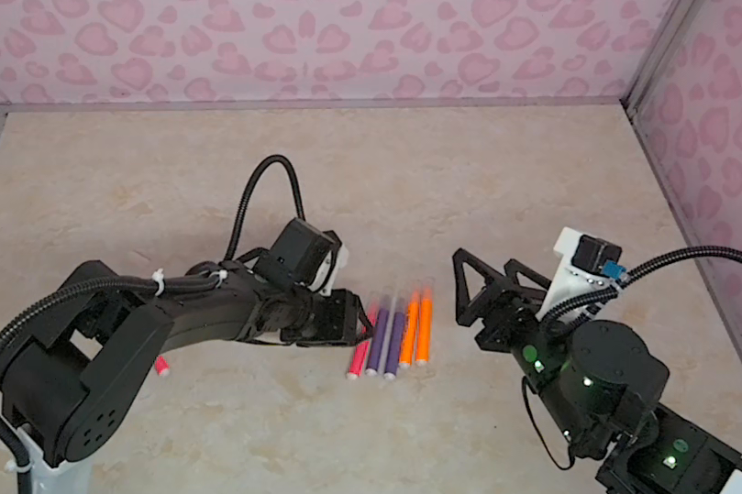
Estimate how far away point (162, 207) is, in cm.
109.4
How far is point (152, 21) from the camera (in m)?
1.129
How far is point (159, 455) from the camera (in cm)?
85.4
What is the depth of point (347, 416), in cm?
88.1
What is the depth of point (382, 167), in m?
1.157
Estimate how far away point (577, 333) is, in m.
0.555
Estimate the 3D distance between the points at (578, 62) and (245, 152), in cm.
60.6
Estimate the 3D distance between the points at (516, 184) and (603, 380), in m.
0.627
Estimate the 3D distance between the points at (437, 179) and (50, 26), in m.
0.686
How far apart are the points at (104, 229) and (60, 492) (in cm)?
53.0
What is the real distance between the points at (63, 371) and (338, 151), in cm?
72.6
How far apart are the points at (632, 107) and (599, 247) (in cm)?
75.4
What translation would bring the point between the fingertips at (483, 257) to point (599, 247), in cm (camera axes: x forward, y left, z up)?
-12.5, -6.5, 2.7
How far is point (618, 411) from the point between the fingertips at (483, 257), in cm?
22.0
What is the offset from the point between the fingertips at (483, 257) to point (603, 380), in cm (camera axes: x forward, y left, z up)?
-21.0, -2.7, -6.6
